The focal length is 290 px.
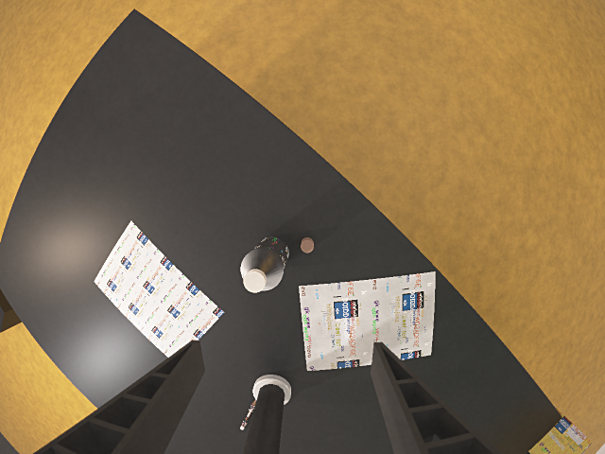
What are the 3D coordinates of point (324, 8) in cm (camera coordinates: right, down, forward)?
(10.5, -102.6, 112.2)

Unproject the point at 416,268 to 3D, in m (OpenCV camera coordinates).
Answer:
(0.242, 0.087, 0.590)

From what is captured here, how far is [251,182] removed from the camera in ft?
1.90

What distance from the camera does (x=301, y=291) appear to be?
60.0 cm

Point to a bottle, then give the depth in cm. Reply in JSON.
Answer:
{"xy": [265, 265], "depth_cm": 41.7}

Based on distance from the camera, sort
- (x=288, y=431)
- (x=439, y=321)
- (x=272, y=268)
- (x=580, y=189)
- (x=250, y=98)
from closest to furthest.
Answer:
(x=272, y=268) < (x=250, y=98) < (x=439, y=321) < (x=288, y=431) < (x=580, y=189)

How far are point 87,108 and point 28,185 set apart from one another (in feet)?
1.02

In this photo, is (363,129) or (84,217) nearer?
(84,217)

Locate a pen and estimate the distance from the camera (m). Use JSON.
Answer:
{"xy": [248, 415], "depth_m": 0.629}

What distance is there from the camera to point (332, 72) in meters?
1.16

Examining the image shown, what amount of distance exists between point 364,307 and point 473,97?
1179mm

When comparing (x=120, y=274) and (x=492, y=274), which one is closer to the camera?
(x=120, y=274)

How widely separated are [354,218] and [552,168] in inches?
55.67

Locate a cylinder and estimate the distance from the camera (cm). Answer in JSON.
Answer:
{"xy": [307, 245], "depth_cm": 55.5}

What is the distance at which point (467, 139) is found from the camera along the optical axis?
3.852 feet

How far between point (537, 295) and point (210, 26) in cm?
221.0

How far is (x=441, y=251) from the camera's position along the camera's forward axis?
1232mm

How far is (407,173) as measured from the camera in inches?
47.22

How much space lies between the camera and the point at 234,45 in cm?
115.2

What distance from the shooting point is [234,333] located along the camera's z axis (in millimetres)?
614
